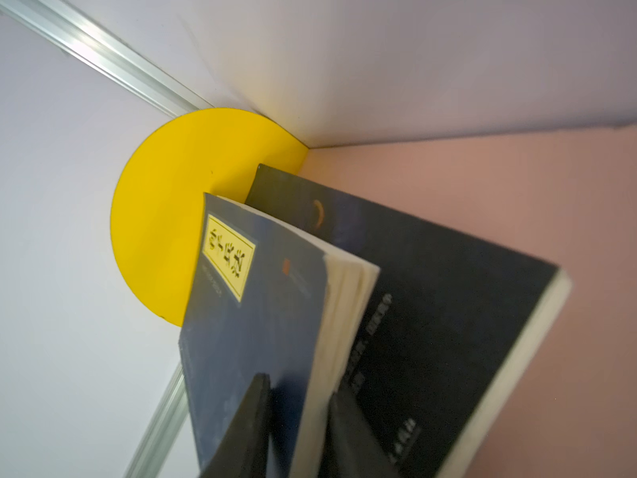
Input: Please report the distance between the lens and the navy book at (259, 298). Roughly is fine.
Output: Its depth is about 11 centimeters.
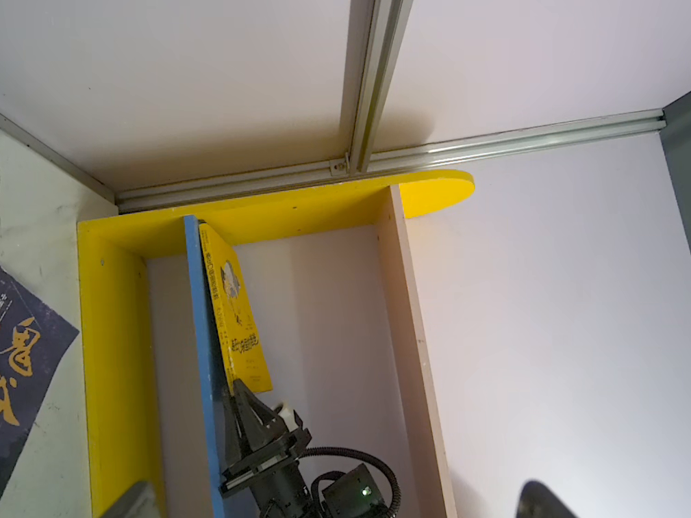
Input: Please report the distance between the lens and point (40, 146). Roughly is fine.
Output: Its depth is about 55 centimeters.
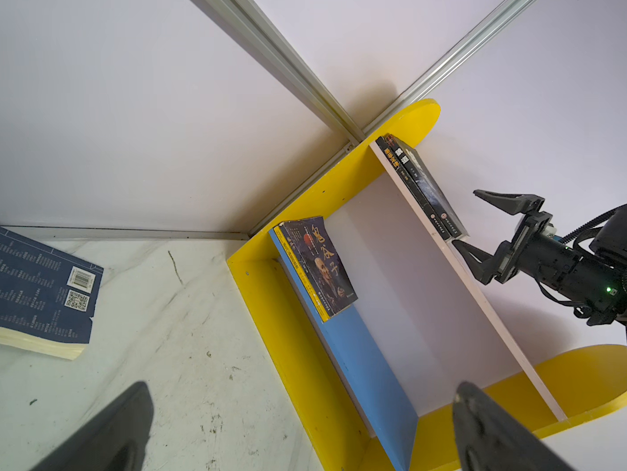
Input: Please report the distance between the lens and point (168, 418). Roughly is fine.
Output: Its depth is about 41 centimeters.
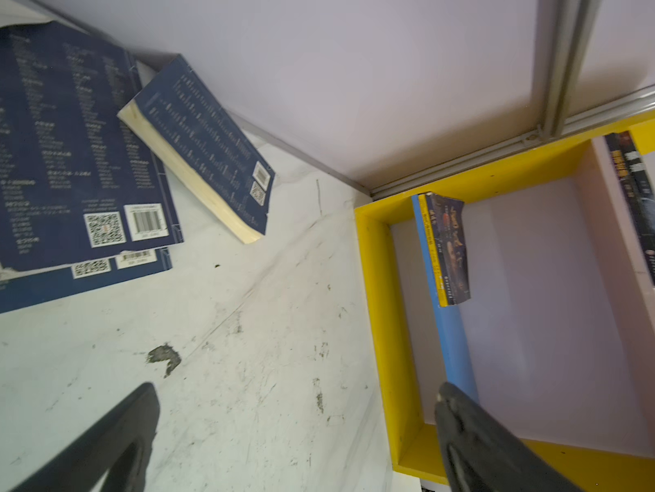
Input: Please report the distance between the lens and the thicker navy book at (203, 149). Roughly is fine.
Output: Its depth is about 29 centimeters.
